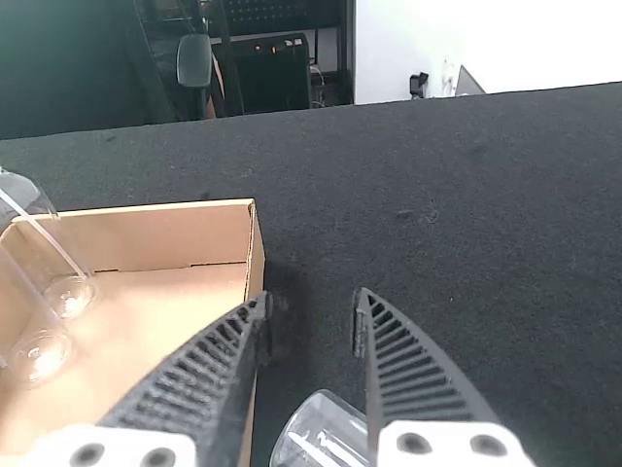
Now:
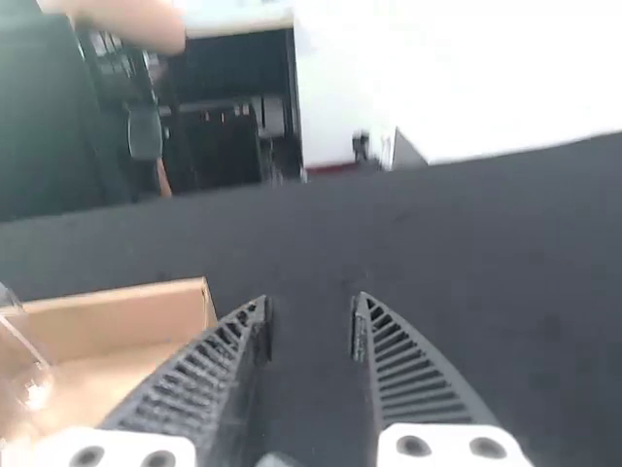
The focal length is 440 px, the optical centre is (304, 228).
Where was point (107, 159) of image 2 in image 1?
[154, 79]
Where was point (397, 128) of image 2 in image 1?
[462, 68]
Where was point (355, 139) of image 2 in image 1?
[413, 76]
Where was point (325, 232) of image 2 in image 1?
[386, 159]
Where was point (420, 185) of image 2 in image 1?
[500, 113]
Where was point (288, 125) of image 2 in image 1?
[341, 62]
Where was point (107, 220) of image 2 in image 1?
[151, 136]
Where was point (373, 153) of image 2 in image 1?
[432, 94]
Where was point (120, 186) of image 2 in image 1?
[167, 110]
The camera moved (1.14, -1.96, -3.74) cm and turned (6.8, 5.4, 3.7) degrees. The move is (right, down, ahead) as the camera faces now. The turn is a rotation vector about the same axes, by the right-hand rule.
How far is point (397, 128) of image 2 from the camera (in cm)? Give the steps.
Match in image 1: (462, 68)
Lens distortion: small
Without the rotation = (462, 68) rotated by (-6.8, -5.4, -3.7) degrees = (404, 121)
Shift in x = 404 − 397 = 7 px, too small to triangulate
Depth by eye ≈ 139.4 cm
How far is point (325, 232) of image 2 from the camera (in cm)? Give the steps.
Match in image 1: (386, 159)
Lens distortion: small
Without the rotation = (386, 159) rotated by (-6.8, -5.4, -3.7) degrees = (340, 209)
Shift in y = 209 − 232 = -23 px
Pixels from centre = 209 − 228 = -19 px
Depth = (focal length × move down − pixels from centre × move ahead) / shift = (440 × (-1.96) − (-19) × (-3.74)) / (-23) = (-862.4 − 71.06) / (-23) = -933.46 / (-23) = 40.6 cm
